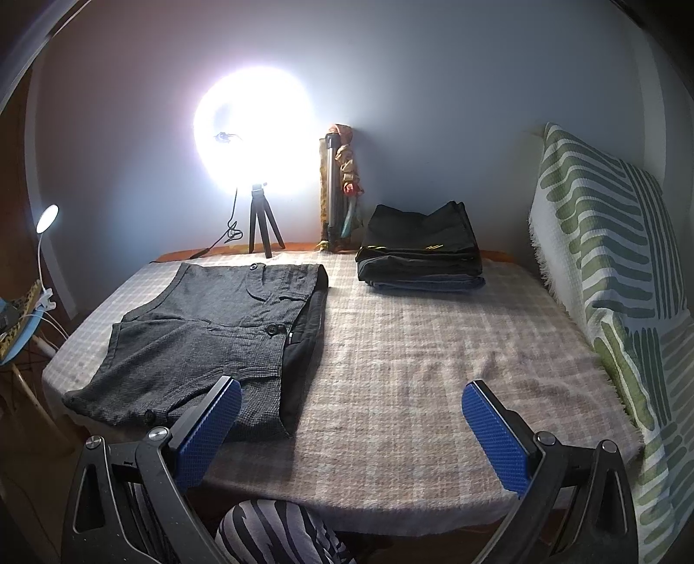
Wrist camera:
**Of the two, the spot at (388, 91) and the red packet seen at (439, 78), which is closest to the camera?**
No red packet visible.

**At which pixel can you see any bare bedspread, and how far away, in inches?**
(434, 369), 13.6 inches

